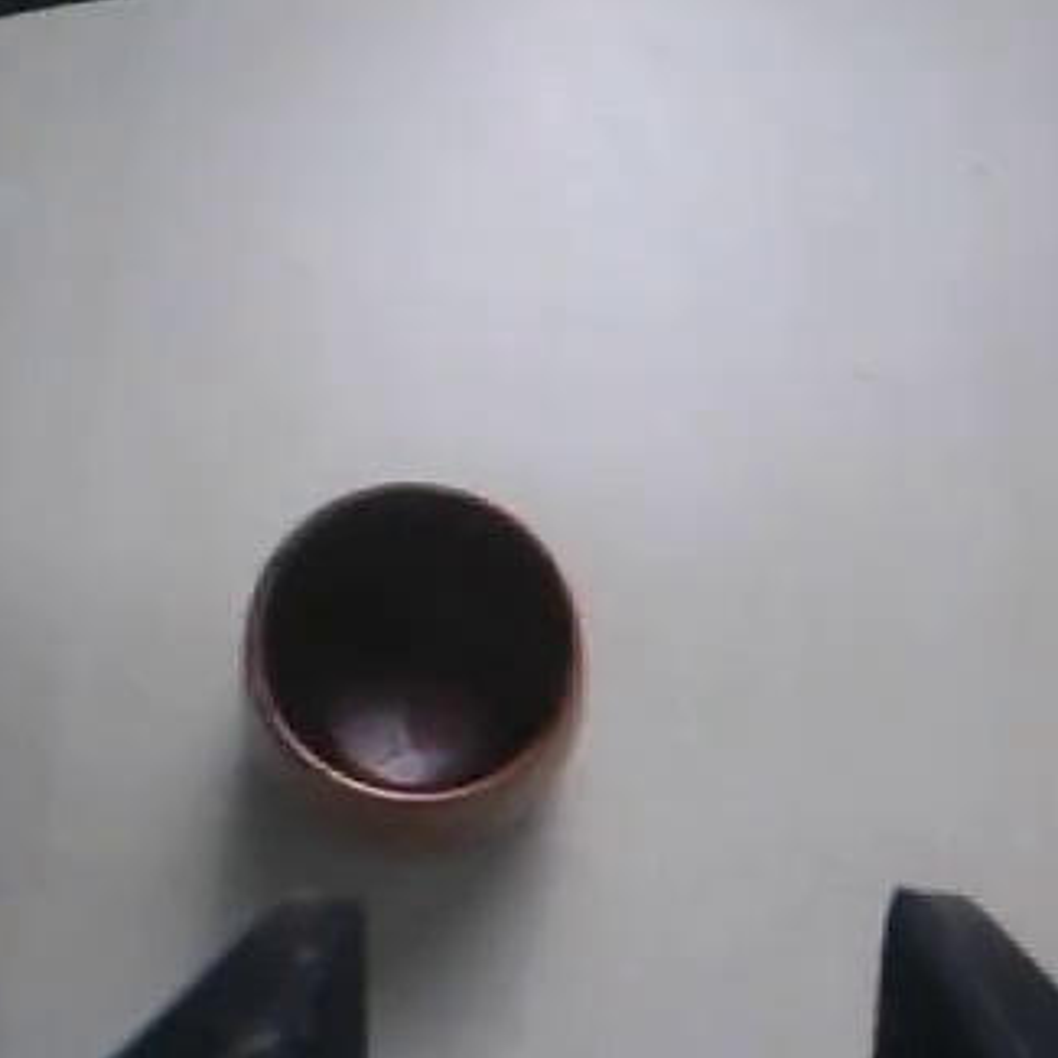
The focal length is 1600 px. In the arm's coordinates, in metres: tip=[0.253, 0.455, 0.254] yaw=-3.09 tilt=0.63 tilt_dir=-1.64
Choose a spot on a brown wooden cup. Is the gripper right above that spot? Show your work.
Brown wooden cup: pixel (418, 652)
Where the gripper would land: (510, 1008)
Error right in the image ≈ -0.025 m
Error up in the image ≈ 0.081 m
Image right, in the arm's axes = (cos(yaw), sin(yaw)) = (cos(-3.09), sin(-3.09)) = (-0.999, -0.052)
Image up, in the arm's axes = (-sin(yaw), cos(yaw)) = (0.052, -0.999)
Move = error right · image right + error up · image up = -0.025 · (-0.999, -0.052) + 0.081 · (0.052, -0.999) = (0.029, -0.080) m
Goal = tip + move = (0.253, 0.455) + (0.029, -0.080) = (0.282, 0.375) m
Distance to move = √(0.029² + (-0.080)²) = 0.085 m
Lined up (within 0.02 m)? 0.085 ≥ 0.02, so no
